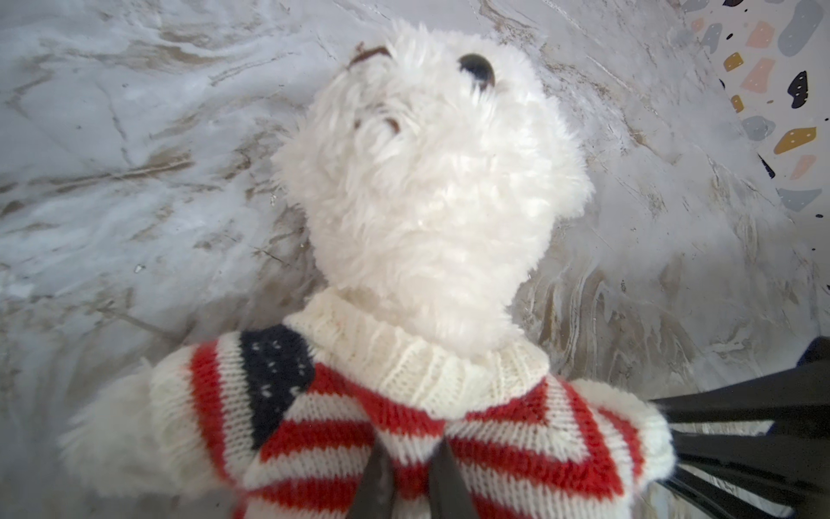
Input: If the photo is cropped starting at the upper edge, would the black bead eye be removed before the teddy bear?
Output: yes
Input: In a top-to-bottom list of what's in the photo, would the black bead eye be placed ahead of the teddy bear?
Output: yes
